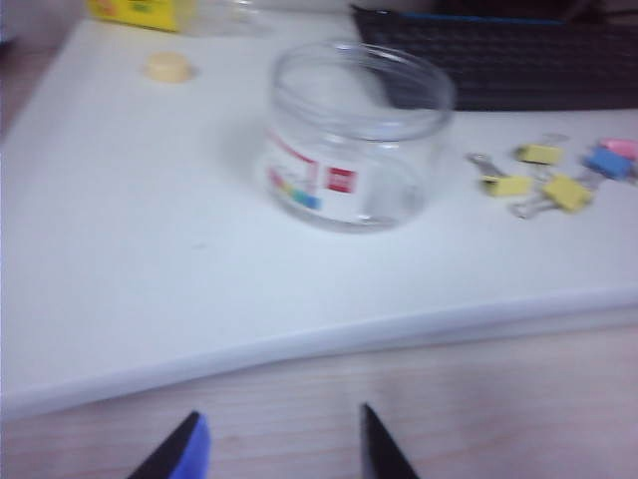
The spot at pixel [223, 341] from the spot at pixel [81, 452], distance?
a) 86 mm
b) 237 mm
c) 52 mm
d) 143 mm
a
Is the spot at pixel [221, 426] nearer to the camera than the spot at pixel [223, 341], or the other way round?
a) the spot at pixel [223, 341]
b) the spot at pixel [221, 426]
a
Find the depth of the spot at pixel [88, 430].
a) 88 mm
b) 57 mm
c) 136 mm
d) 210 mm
d
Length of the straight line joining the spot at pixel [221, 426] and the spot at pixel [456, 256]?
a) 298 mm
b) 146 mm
b
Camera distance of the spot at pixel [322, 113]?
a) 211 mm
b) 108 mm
a
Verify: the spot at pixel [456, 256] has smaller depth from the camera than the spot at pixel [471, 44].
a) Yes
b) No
a
